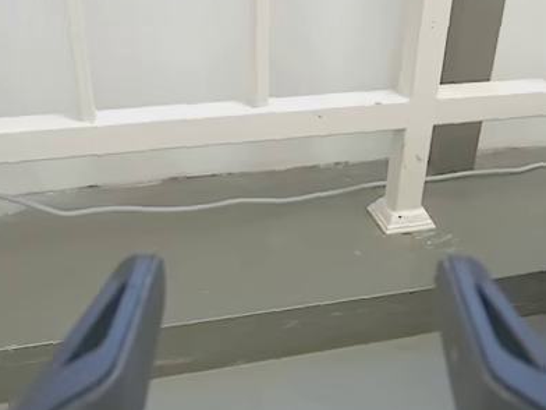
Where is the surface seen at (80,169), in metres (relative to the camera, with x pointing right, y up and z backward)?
(-0.277, 0.051, -0.983)

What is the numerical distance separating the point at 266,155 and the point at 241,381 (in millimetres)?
398

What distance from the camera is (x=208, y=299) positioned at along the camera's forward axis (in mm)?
778

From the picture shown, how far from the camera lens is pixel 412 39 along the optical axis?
79.0 cm

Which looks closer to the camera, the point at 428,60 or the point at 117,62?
the point at 428,60

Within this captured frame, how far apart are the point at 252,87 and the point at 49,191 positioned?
381mm

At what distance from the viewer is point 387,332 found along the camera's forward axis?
0.815m

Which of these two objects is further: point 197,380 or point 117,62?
point 117,62

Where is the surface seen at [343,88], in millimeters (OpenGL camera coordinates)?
(109, 178, -1051)

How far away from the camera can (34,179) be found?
96.5cm

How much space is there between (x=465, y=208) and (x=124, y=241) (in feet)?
1.549

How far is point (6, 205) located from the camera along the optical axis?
3.094ft

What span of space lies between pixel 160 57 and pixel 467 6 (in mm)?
442

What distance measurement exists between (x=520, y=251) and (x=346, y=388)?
297mm

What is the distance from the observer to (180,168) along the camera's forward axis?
1032mm

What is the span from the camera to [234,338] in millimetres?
763

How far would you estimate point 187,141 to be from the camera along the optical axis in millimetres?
767

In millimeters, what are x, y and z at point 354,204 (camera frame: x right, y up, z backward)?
(117, 1, -967)

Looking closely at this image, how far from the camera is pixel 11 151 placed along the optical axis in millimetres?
728

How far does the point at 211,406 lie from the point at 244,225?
26.6cm

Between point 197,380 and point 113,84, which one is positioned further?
point 113,84
